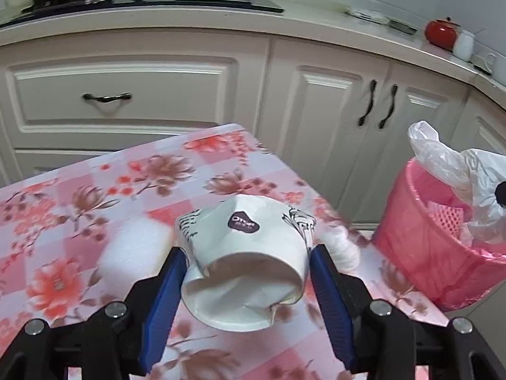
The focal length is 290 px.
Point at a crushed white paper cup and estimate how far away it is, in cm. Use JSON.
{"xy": [248, 247], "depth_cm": 10.2}
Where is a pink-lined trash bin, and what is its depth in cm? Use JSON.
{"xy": [416, 234], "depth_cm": 31.6}
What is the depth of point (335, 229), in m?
0.308
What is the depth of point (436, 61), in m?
0.560
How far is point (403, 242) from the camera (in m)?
0.336
